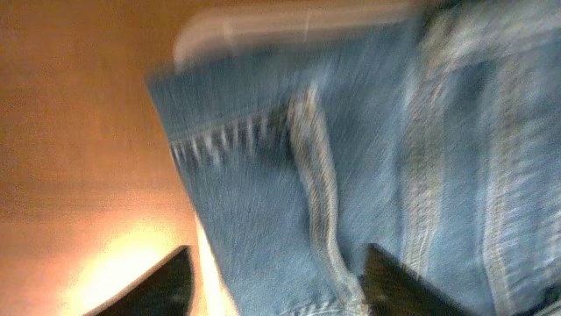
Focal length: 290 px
### What distance is pixel (369,240) from the camera at, in mm? Number only.
293

### the depth at pixel (78,211), in mm? Number only.
323

### I need to know: is pixel (74,53) over 140 mm from the camera?
yes

### How far is pixel (43,233) from where the picture was taken, in mm? Number only.
329

### If I'm looking through this camera, how far away is pixel (393,276), in mm? Number only.
72

### Say the depth of pixel (17,197). Give it in mm. Number only.
322

### what is distance of pixel (93,182) to the camera
Give it in mm. Number only.
316

